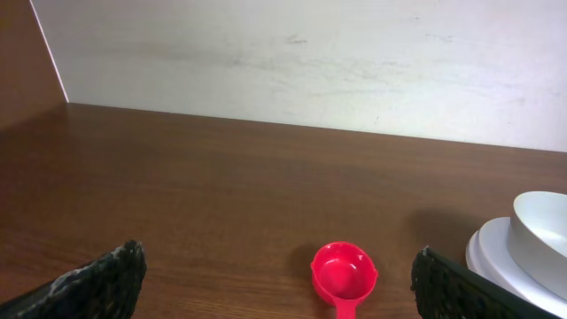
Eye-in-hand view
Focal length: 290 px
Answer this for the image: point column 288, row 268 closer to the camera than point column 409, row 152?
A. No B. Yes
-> B
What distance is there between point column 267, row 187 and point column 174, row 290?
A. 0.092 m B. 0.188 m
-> B
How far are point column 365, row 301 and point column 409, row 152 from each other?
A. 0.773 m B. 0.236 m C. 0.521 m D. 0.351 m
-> D
